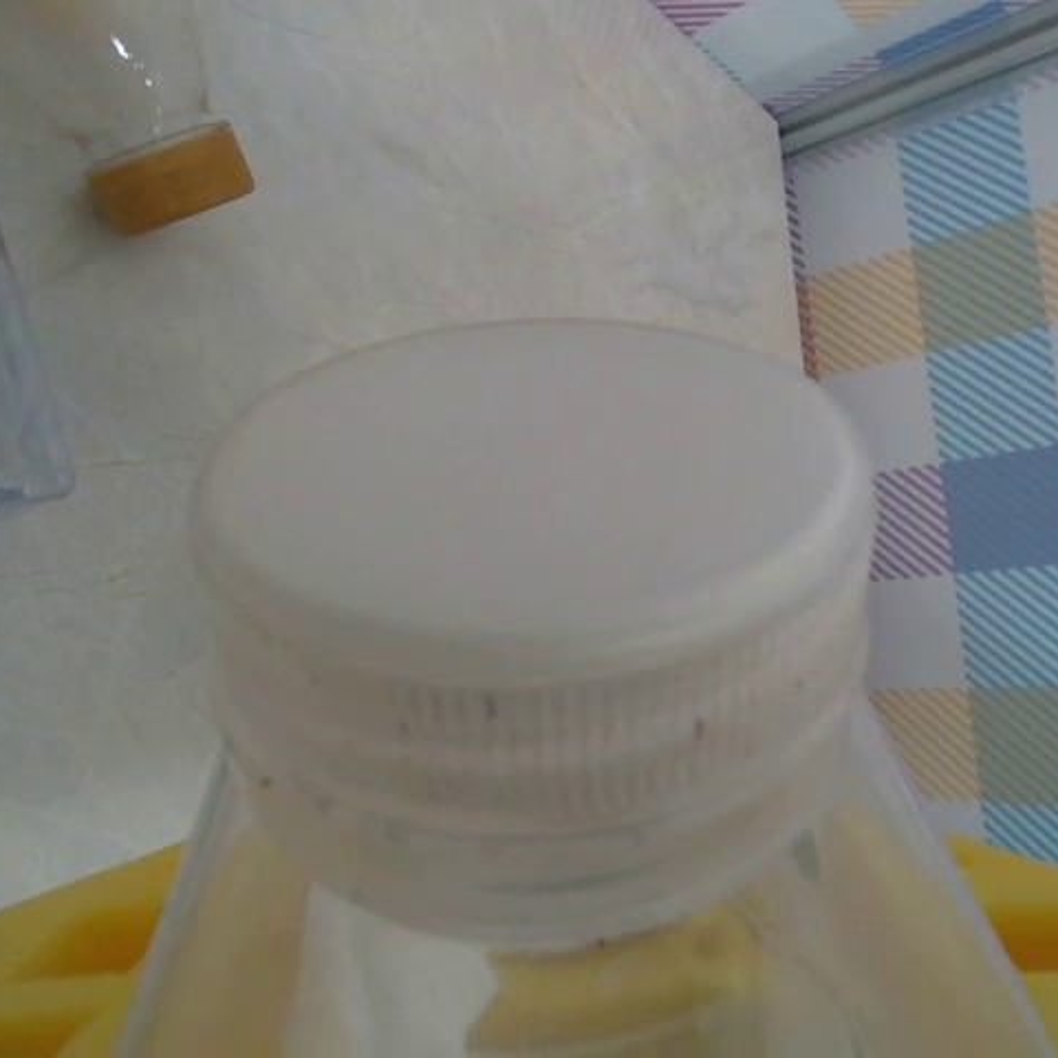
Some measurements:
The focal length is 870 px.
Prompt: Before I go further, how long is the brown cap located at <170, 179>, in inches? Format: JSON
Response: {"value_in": 1.7}

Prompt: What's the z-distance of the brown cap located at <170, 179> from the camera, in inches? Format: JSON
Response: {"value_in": 8.9}

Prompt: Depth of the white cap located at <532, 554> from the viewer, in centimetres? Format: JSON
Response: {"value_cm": 6.2}

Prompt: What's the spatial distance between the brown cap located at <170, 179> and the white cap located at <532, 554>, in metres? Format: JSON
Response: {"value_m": 0.216}

